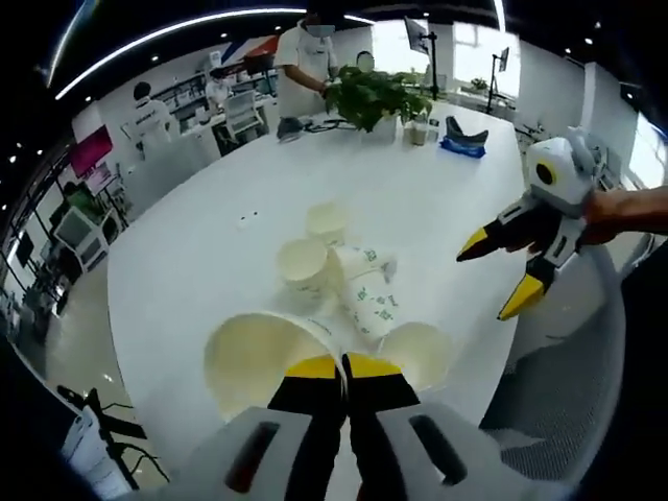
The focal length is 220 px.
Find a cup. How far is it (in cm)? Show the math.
Pixel: (326, 218)
Endpoints: (306, 223), (344, 223)
Size in pixels = 344 − 306 = 38 px
Actual size ≈ 6.1 cm
Depth = focal length × actual size ÷ size in pixels = 220 × 6.1 ÷ 38 = 35.3 cm
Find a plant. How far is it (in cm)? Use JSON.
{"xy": [365, 98], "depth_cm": 58.7}
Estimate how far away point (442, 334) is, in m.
0.189
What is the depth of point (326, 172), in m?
0.615
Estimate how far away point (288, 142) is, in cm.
86.7
